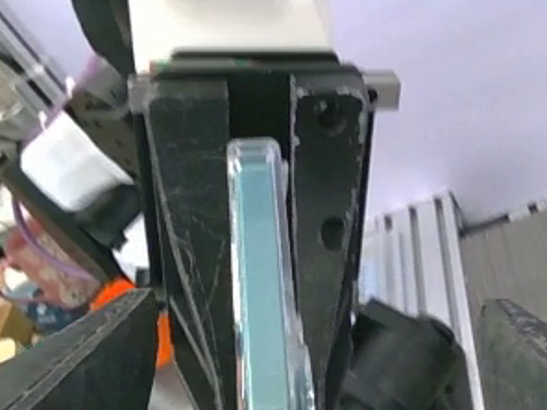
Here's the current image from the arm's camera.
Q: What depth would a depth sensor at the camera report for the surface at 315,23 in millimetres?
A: 209 mm
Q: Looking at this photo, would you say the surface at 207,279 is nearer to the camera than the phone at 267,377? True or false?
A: false
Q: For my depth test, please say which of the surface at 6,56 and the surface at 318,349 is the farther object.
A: the surface at 6,56
